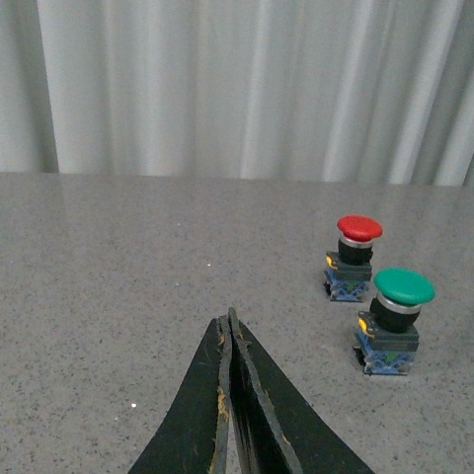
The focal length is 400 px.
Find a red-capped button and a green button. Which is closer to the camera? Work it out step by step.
Red-capped button: at (357, 227), depth ≈ 34.4 cm
Green button: at (402, 285), depth ≈ 26.4 cm
Comparison: 26.4 < 34.4
Closer: green button
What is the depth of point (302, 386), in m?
0.283
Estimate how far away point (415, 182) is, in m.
0.681
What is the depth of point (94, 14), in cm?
58.5
